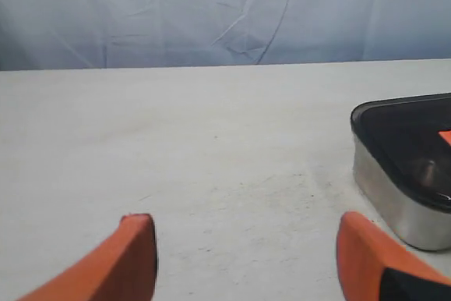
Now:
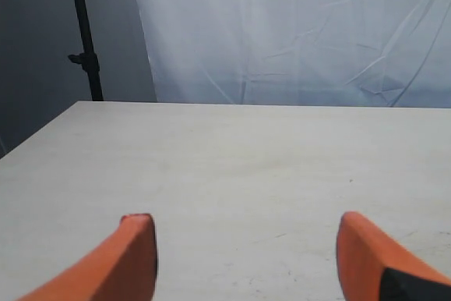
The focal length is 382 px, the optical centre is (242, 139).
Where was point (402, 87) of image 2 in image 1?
[264, 46]
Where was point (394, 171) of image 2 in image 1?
[255, 124]
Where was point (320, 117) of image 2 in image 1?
[187, 78]
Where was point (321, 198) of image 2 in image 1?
[187, 157]
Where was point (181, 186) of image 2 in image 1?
[30, 162]
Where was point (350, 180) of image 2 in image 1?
[216, 137]
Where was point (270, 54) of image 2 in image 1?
[130, 13]
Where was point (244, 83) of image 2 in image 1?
[104, 45]
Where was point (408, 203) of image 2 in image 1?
[267, 152]
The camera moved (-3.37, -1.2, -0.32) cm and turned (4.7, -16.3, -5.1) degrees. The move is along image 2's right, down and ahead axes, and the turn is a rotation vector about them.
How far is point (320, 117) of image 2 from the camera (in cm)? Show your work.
In image 1: (187, 78)
Lens distortion: small
Without the rotation = (187, 78) rotated by (-4.7, 16.3, 5.1) degrees = (301, 110)
Disparity in x = 301 - 320 = -19 px
Pixels from centre = 301 - 242 = 59 px
Depth = (focal length × move right - pixels from centre × move ahead) / disparity = (382 × (-3.37) - 59 × (-0.32)) / (-19) = (-1287.34 - (-18.88)) / (-19) = -1268.46 / (-19) = 66.8 cm
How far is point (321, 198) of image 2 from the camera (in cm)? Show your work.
In image 1: (187, 157)
Lens distortion: small
Without the rotation = (187, 157) rotated by (-4.7, 16.3, 5.1) degrees = (294, 189)
Disparity in x = 294 - 321 = -27 px
Pixels from centre = 294 - 242 = 52 px
Depth = (focal length × move right - pixels from centre × move ahead) / disparity = (382 × (-3.37) - 52 × (-0.32)) / (-27) = (-1287.34 - (-16.64)) / (-27) = -1270.7 / (-27) = 47.1 cm
